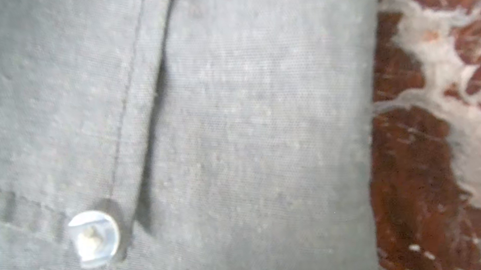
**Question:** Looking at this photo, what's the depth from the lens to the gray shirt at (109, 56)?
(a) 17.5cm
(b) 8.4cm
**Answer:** b

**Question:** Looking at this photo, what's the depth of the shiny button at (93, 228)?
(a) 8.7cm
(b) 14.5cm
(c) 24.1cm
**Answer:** a

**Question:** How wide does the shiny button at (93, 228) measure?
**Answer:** 1.2cm

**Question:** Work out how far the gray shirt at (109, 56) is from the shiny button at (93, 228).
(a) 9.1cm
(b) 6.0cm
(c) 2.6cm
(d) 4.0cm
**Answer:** d

